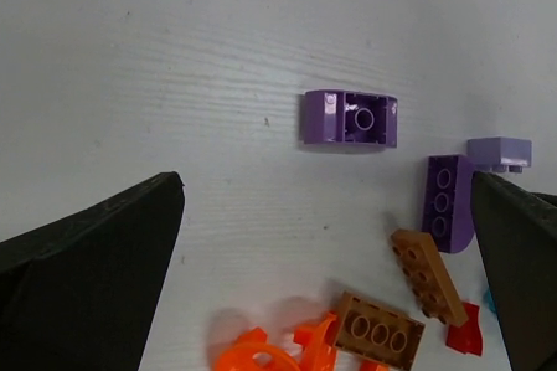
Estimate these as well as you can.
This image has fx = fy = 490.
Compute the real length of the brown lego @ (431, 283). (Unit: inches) 2.5 inches
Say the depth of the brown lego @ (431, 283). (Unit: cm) 30.2 centimetres
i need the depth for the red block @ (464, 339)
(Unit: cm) 32.7 centimetres
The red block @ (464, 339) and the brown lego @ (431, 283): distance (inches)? 2.3 inches
